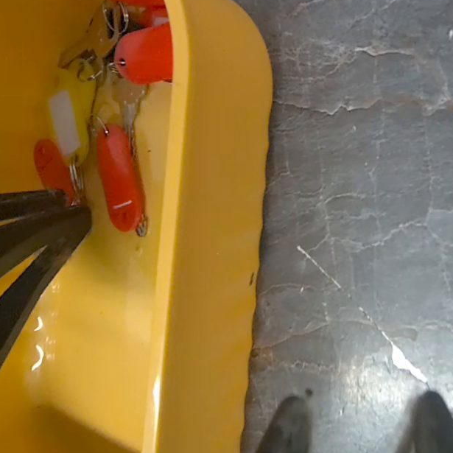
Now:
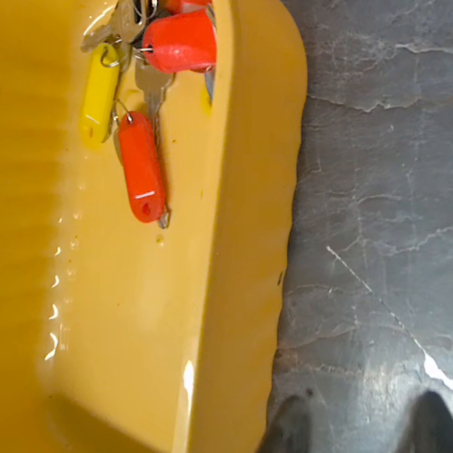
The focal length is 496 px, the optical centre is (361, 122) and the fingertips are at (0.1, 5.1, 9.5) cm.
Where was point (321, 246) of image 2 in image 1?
[292, 246]
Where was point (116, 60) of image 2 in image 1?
[92, 74]
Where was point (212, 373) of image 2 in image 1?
[182, 371]
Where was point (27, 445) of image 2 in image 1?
out of view
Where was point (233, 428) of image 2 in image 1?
[208, 424]
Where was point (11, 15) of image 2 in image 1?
out of view
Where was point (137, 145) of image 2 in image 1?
[114, 156]
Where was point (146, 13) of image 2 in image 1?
[118, 28]
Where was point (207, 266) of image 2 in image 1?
[170, 266]
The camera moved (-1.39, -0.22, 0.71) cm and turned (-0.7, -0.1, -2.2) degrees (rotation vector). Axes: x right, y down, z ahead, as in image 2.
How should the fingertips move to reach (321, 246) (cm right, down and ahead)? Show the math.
Same point in image 1: (292, 246)
Lens distortion: small
With the camera's turn undone = (292, 246) rotated by (0.7, 0.1, 2.2) degrees = (289, 237)
Shift in x = 289 - 321 = -32 px
Pixels from centre = 289 - 361 = -72 px
Depth = (focal length × move right - pixels from centre × move ahead) / shift = (496 × (-1.39) - (-72) × 0.71) / (-32) = (-689.44 - (-51.12)) / (-32) = -638.32 / (-32) = 19.9 cm
Right of the camera ≈ -1.6 cm
Down from the camera ≈ 4.6 cm
Offset = (right, down, depth) - fingertips = (-1.6, 4.6, 19.9) - (0.1, 5.1, 9.5) = (-1.7, -0.5, 10.4) cm
Would the fingertips close on that exact spot? no
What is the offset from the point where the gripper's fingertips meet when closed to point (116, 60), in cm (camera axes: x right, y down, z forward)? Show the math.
Same point in image 1: (92, 74)
Lens distortion: small
With the camera's turn undone = (92, 74) rotated by (0.7, 0.1, 2.2) degrees = (95, 58)
Shift in x = 95 - 116 = -21 px
Pixels from centre = 95 - 361 = -266 px
Depth = (focal length × move right - pixels from centre × move ahead) / shift = (496 × (-1.39) - (-266) × 0.71) / (-21) = (-689.44 - (-188.86)) / (-21) = -500.58 / (-21) = 23.8 cm
Right of the camera ≈ -11.7 cm
Down from the camera ≈ -2.8 cm
Offset = (right, down, depth) - fingertips = (-11.7, -2.8, 23.8) - (0.1, 5.1, 9.5) = (-11.8, -7.9, 14.3) cm
Would the fingertips close on that exact spot? no
